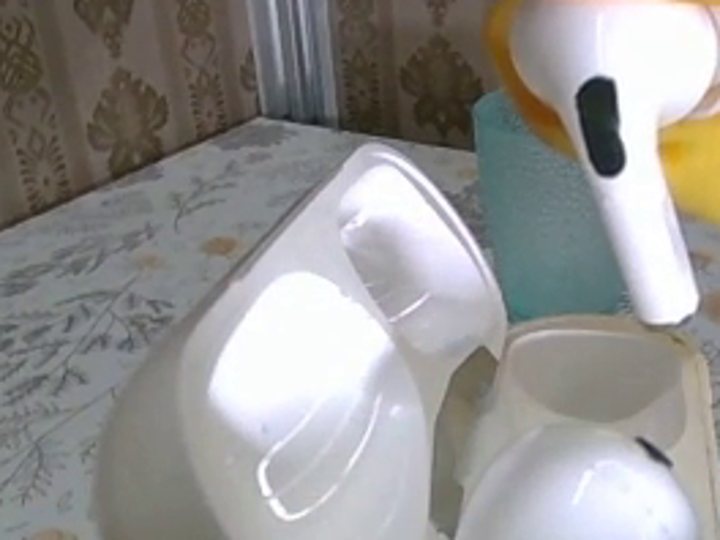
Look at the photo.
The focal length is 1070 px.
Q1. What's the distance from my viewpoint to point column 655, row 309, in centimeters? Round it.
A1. I'd say 9 cm.

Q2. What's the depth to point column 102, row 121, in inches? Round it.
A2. 28 in.

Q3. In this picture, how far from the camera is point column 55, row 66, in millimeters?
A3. That's 667 mm.

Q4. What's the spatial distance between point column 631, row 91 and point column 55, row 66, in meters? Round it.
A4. Around 0.62 m, point to point.

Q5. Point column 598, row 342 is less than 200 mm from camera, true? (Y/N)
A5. Y

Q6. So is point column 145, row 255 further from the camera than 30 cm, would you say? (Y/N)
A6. Y

